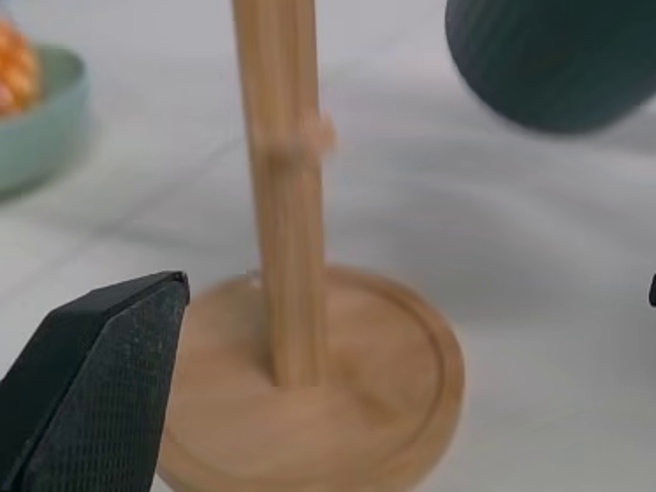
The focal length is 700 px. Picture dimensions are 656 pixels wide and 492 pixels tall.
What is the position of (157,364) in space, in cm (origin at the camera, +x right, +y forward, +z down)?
(-2.2, 9.1, 1.5)

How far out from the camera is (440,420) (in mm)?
254

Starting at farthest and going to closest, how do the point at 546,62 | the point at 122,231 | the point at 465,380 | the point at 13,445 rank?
the point at 122,231 → the point at 465,380 → the point at 546,62 → the point at 13,445

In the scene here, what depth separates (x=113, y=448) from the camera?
0.074 meters

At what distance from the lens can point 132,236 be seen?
37.0 cm

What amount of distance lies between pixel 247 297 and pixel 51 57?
0.233 meters

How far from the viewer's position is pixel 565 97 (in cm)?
21.6

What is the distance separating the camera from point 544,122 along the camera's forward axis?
23.5cm

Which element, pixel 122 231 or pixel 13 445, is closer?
pixel 13 445

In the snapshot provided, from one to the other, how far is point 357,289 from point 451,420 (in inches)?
3.05

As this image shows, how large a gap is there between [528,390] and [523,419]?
0.015 m

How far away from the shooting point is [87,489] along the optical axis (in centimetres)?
6.8

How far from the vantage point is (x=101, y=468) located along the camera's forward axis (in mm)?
71

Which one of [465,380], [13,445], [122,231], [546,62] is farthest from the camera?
[122,231]

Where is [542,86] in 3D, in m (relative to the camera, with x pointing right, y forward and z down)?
(0.068, 0.216, -0.050)

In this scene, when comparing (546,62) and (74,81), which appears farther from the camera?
(74,81)

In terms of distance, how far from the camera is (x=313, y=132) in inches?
8.28

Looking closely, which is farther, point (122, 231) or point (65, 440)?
point (122, 231)

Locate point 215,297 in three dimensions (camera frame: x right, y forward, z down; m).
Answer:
(-0.048, 0.303, 0.022)

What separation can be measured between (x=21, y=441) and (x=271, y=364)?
0.214 metres

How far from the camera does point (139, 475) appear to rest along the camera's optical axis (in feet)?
0.268

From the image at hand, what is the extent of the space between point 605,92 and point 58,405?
190 millimetres
